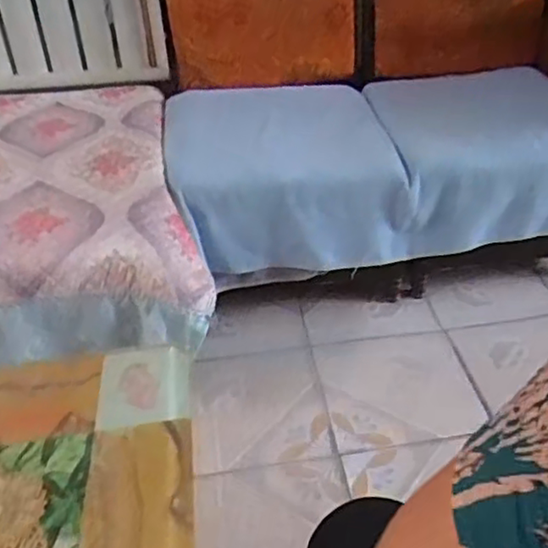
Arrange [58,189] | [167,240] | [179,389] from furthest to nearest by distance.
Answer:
[58,189], [167,240], [179,389]

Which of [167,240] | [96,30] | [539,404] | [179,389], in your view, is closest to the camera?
[539,404]

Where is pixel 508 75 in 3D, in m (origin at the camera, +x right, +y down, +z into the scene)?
(0.604, -0.510, 1.662)

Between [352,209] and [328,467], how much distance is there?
533mm

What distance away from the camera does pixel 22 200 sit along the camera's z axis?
1245mm

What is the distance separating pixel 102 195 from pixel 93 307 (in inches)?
9.83

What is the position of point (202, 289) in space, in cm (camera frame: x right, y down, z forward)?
(-12.3, 2.7, 115.5)

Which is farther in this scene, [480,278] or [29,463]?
[480,278]

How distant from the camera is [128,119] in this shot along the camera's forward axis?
1613 mm

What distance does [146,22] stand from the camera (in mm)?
1739

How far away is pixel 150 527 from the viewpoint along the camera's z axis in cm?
54.5

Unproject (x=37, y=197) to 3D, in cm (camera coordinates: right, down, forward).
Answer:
(-43.4, -14.0, 125.6)

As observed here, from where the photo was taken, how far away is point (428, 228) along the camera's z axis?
1.404 m

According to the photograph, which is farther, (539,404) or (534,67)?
(534,67)

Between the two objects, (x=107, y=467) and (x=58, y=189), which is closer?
(x=107, y=467)

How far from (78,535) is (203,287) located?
0.643 m

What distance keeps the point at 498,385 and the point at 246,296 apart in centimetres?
56.8

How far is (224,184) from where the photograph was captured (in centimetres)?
194.2

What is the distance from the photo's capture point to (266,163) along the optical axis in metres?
1.895

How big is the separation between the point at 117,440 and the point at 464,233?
3.335ft

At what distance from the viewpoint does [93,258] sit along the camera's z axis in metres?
1.106

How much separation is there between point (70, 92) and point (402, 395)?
115.5 centimetres

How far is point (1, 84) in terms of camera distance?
1.824 m
